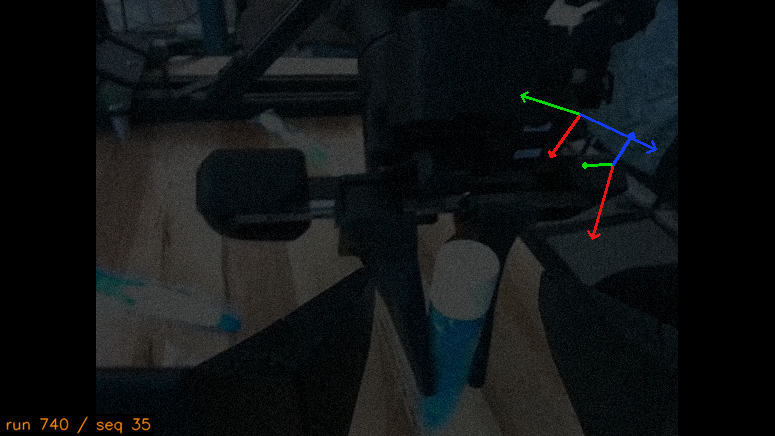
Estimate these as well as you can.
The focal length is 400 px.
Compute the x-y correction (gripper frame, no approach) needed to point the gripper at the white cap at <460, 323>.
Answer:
Right by 0.003 meters / down by 0.027 meters.
